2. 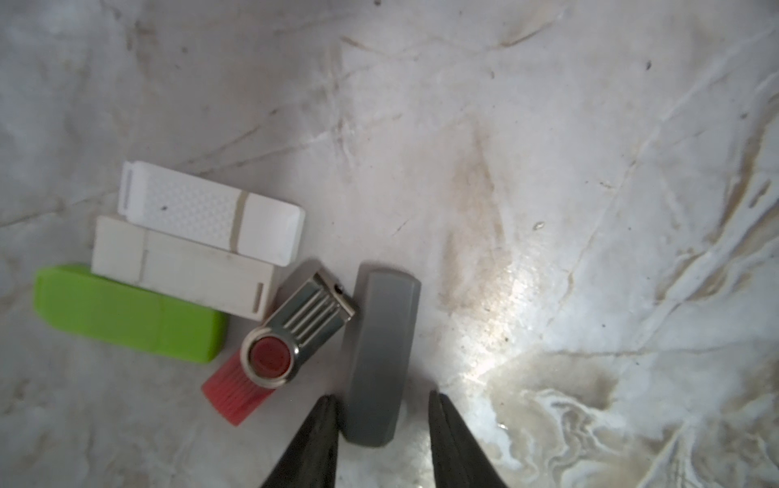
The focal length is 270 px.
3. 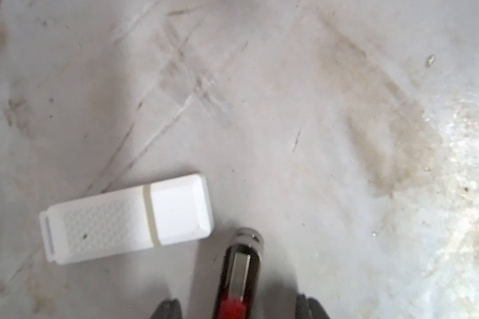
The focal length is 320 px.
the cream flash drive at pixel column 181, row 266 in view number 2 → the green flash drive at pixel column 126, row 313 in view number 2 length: 2 cm.
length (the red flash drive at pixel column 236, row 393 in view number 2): 5 cm.
